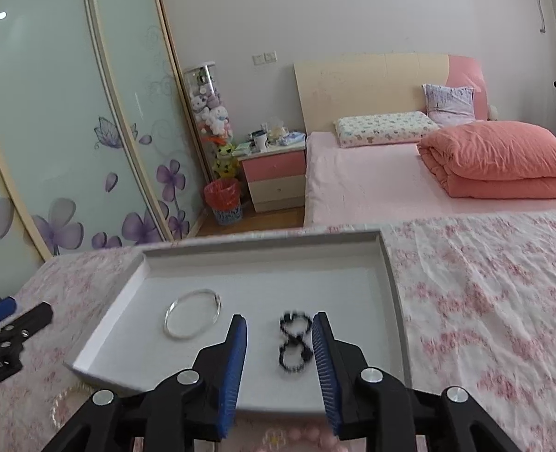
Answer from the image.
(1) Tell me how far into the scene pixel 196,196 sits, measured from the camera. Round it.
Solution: 217 cm
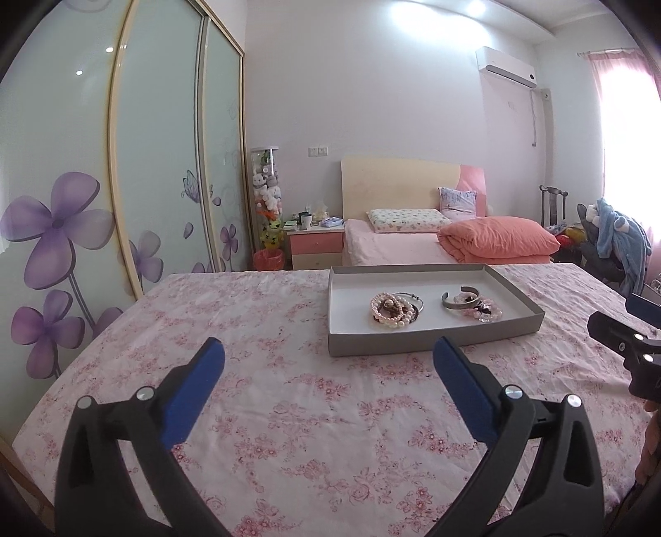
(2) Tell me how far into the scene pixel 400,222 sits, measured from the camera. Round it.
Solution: 188 cm
